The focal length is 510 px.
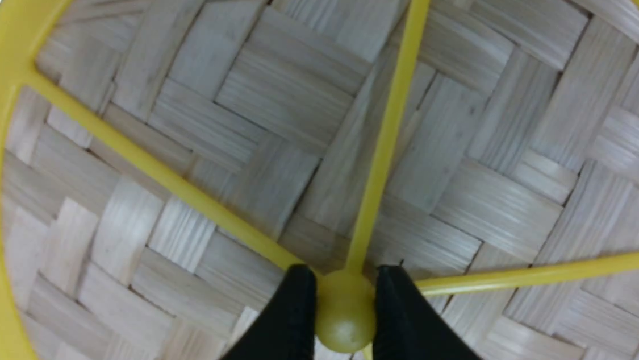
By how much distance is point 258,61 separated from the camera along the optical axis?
0.408ft

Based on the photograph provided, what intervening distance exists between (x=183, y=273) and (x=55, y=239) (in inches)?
1.44

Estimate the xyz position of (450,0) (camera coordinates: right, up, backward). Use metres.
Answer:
(0.030, 0.041, -0.117)

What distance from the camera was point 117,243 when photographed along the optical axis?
0.136m

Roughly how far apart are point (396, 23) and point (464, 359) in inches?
2.98

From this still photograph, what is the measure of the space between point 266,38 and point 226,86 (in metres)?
0.015

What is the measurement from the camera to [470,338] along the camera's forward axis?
5.16 inches

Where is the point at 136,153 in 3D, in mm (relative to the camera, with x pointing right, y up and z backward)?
(-46, 7, -130)

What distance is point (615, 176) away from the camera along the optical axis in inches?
4.74

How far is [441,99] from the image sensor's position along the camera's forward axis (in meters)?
0.122

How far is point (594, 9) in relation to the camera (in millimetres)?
115

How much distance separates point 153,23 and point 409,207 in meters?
0.077

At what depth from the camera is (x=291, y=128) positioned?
12.5 cm

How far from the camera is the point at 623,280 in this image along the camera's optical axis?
12.5cm

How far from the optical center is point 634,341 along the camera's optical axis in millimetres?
127

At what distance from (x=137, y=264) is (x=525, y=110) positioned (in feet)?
0.344

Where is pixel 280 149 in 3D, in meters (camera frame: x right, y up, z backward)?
(-0.010, 0.007, -0.127)
